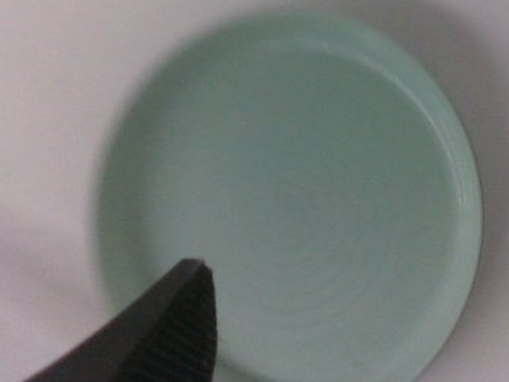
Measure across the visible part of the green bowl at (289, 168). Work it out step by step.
Physical size ≈ 18.3 cm
Opposite edges: (99, 201), (480, 201)
Size in pixels = 480 − 99 = 381 px
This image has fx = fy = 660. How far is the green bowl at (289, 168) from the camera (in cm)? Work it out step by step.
Distance = focal length × physical size / size in pixels = 660 × 18.3 / 381 = 31.7 cm
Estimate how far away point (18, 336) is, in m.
0.351
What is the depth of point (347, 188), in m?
0.296
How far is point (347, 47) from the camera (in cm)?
30.4
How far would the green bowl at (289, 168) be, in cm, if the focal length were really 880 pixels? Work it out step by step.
Distance = focal length × physical size / size in pixels = 880 × 18.3 / 381 = 42.3 cm
